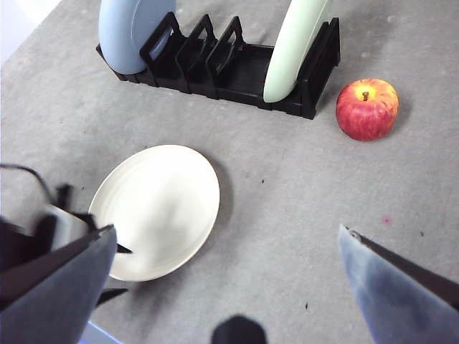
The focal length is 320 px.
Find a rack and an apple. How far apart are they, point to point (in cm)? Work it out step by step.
Rack: at (237, 72), depth ≈ 54.3 cm
Apple: at (367, 109), depth ≈ 37.5 cm
Offset across the image ≈ 17.8 cm
Depth offset = 54.3 − 37.5 = 16.8 cm
Distance = √(offset across the image² + depth offset²) = √(17.8² + 16.8²) = 24.5 cm
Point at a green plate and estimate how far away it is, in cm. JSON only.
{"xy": [294, 46], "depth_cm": 34.5}
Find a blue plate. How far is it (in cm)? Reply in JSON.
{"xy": [133, 32], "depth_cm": 48.9}
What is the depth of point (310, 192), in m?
0.414
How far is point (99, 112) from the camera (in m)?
0.613
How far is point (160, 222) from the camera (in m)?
0.457
